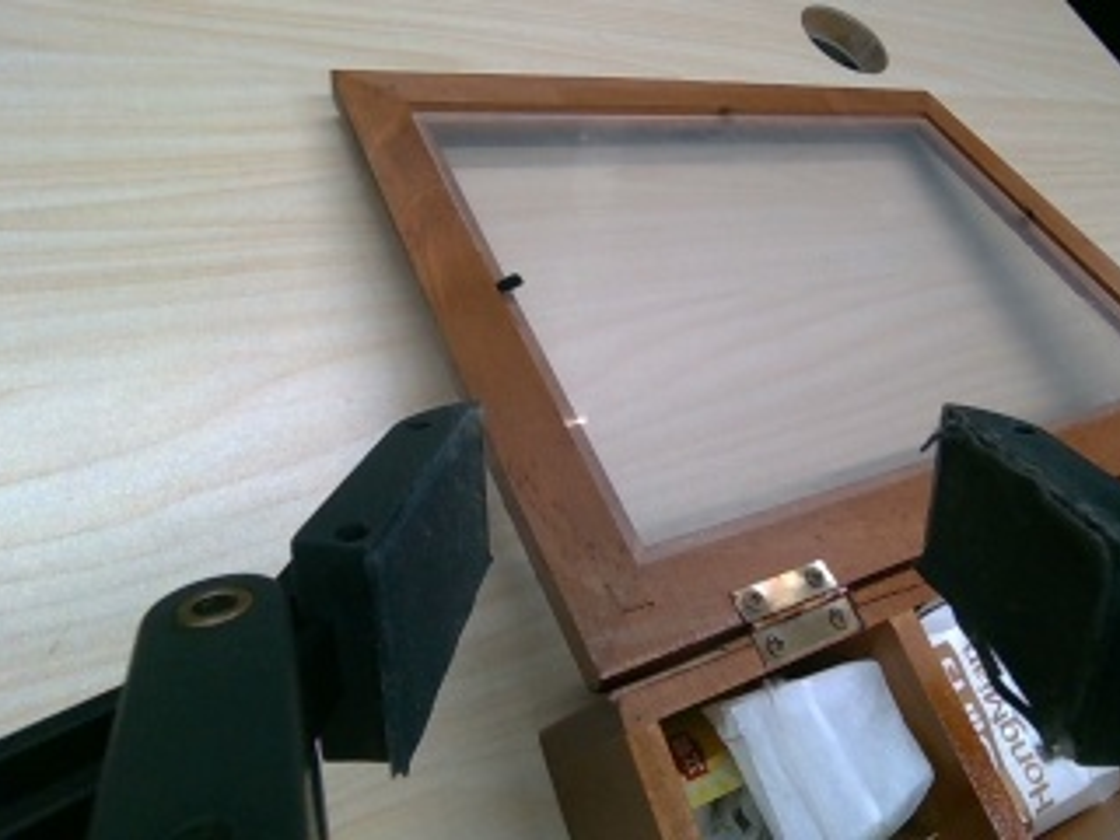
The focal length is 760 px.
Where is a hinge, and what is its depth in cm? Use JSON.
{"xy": [792, 607], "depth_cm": 14.9}
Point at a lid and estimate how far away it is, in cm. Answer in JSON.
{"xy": [743, 271], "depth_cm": 26.6}
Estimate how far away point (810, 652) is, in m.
0.147
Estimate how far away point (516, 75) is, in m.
0.255
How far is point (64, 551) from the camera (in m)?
0.152
